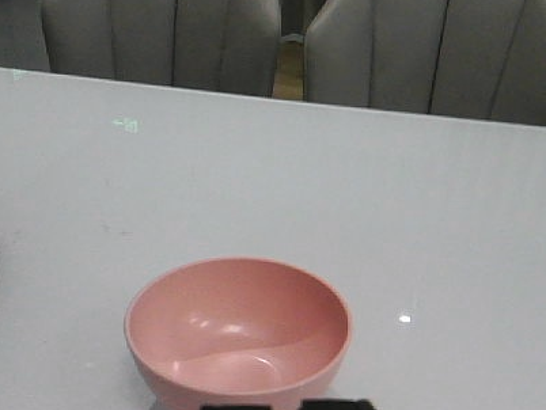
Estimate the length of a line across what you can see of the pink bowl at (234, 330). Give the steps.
Actual size ≈ 13.0 cm
Edge pixels: (126, 338), (348, 338)
Apparent size = 348 − 126 = 222 px
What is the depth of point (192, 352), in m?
0.43
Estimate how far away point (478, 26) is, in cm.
121.2
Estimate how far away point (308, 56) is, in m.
1.20
